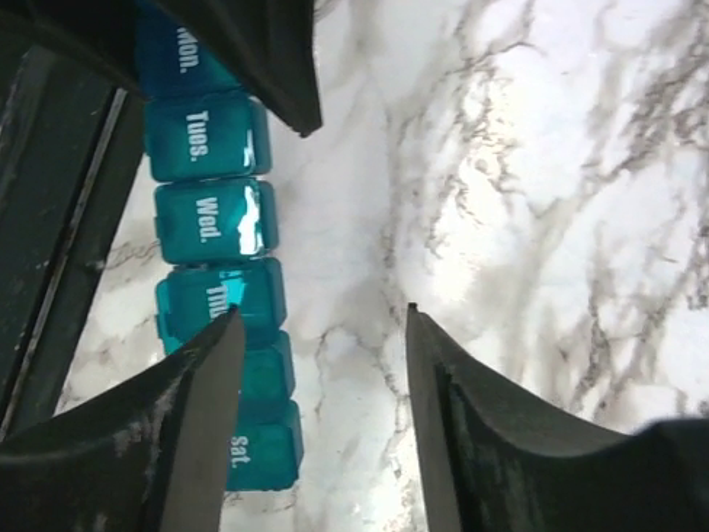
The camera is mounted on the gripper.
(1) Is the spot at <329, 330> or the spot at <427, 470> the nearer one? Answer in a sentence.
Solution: The spot at <427, 470> is in front.
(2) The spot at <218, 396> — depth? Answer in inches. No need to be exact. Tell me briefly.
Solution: 5 inches from the camera.
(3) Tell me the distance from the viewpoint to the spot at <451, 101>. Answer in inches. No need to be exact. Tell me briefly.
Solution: About 14 inches.
